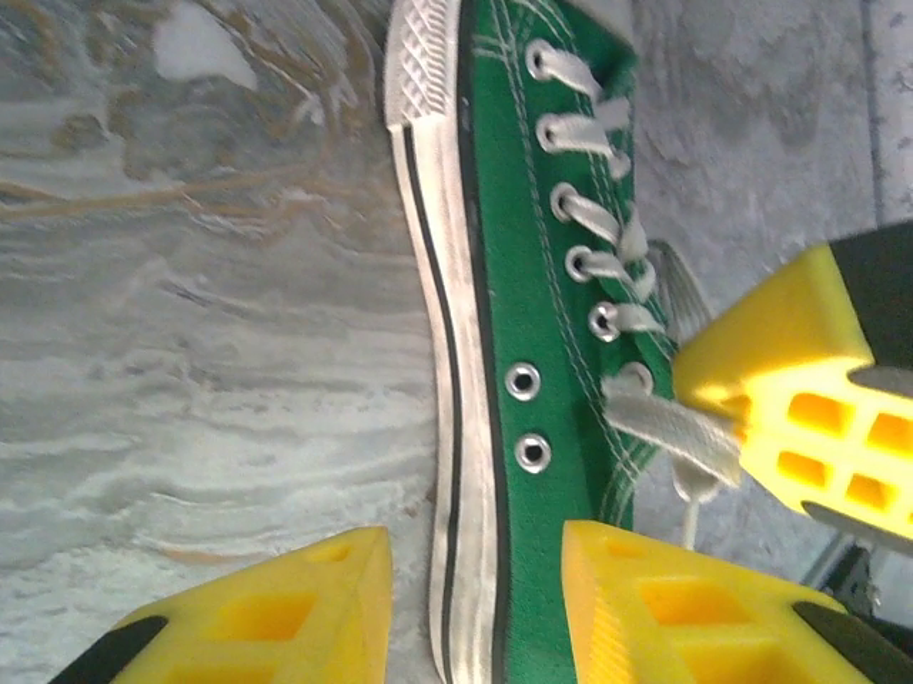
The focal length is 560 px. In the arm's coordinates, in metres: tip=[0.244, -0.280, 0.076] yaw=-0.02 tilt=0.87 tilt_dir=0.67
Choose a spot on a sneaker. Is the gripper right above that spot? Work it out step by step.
Sneaker: at (521, 271)
Spot straight below the gripper: (304, 495)
Gap right in the image ~ 0.039 m
Gap up in the image ~ 0.056 m
Image right, in the arm's axes = (cos(yaw), sin(yaw)) = (cos(-0.02), sin(-0.02)) = (1.000, -0.020)
Image up, in the arm's axes = (-sin(yaw), cos(yaw)) = (0.020, 1.000)
Move = gap right * image right + gap up * image up = 0.039 * (1.000, -0.020) + 0.056 * (0.020, 1.000) = (0.040, 0.055) m
Target = tip + move = (0.244, -0.280) + (0.040, 0.055) = (0.284, -0.225) m
Length of the move = sqrt(0.040**2 + 0.055**2) = 0.068 m
Lined up (within 0.02 m)? 0.068 >= 0.02, so no
